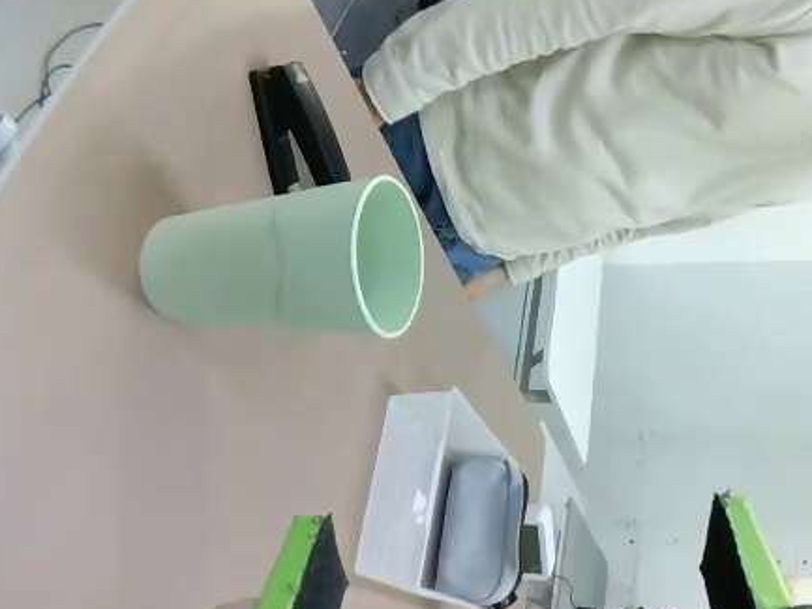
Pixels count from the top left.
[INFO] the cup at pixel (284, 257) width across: 73 mm
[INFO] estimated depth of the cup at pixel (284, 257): 333 mm
